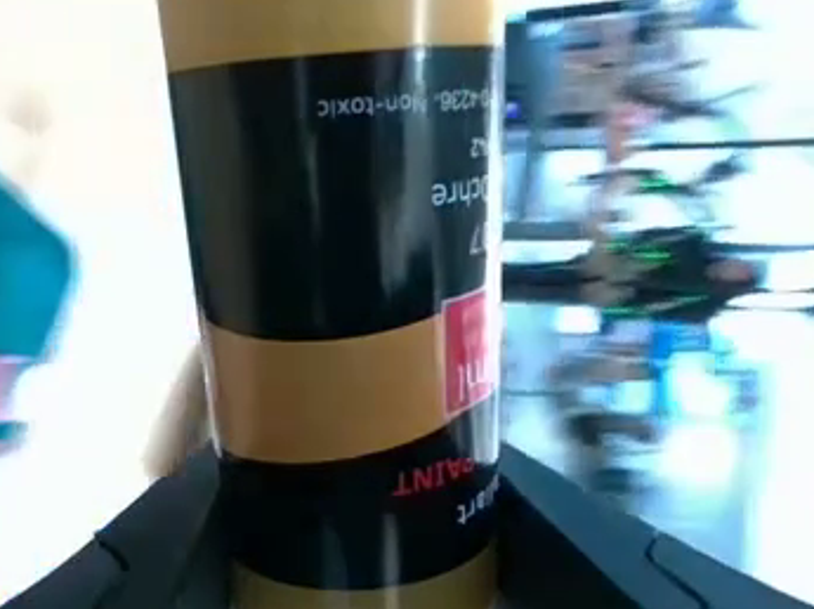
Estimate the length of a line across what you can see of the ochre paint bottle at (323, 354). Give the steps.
Actual size ≈ 3.1 cm
Endpoints: (208, 354), (499, 354)
Size in pixels = 499 − 208 = 291 px
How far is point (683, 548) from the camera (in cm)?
7.3
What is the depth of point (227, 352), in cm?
8.0
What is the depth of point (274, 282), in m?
0.073
